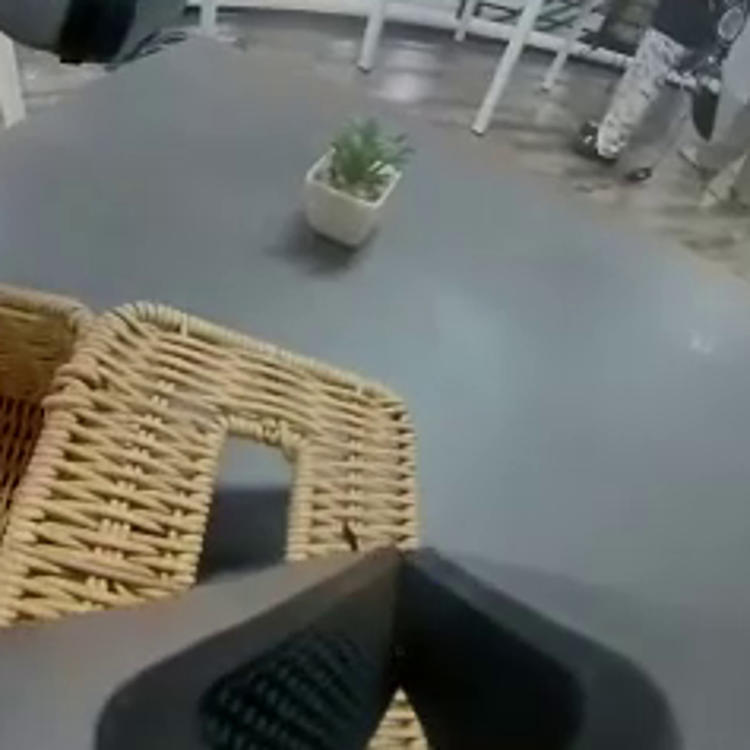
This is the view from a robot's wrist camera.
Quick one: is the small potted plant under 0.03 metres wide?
no

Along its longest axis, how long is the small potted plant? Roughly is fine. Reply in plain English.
My estimate is 0.08 metres.

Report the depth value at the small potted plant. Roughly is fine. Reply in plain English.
That's 0.30 metres.

